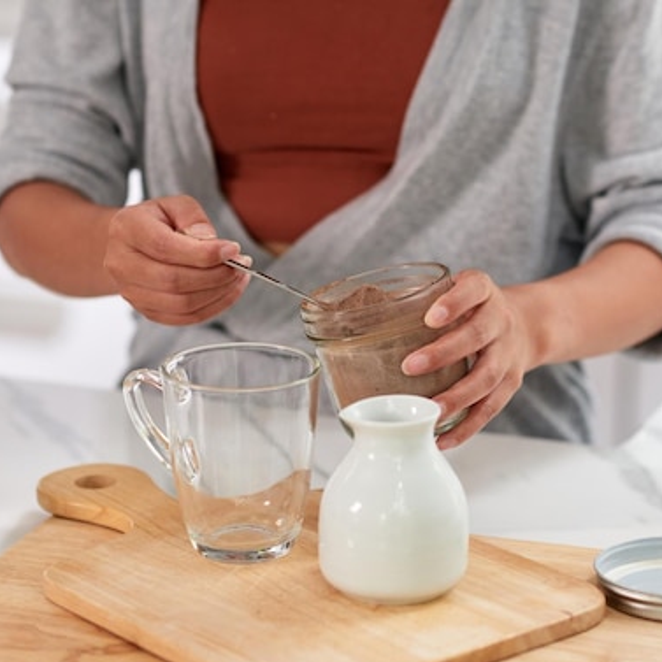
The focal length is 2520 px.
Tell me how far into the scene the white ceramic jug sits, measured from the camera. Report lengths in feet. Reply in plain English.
Judging by eye, the white ceramic jug is 4.0 ft from the camera.
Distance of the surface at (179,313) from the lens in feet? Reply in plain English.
Relative to the camera, the surface at (179,313) sits at a depth of 4.8 ft.
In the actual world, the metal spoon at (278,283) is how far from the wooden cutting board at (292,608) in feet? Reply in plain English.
The Euclidean distance from the metal spoon at (278,283) to the wooden cutting board at (292,608) measures 0.6 ft.
